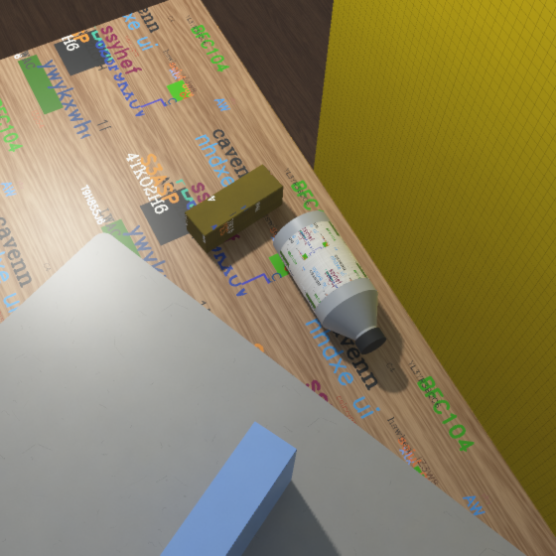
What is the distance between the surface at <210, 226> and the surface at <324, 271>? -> ~139 mm.
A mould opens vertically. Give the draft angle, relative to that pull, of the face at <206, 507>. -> ~90°.
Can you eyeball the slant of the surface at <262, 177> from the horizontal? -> ~0°.
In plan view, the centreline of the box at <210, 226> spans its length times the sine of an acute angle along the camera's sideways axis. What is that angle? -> ~49°.
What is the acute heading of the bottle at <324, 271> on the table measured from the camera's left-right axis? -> ~61°.
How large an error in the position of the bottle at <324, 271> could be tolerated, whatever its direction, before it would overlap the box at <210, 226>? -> ~49 mm.
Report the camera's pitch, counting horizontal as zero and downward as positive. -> ~63°.
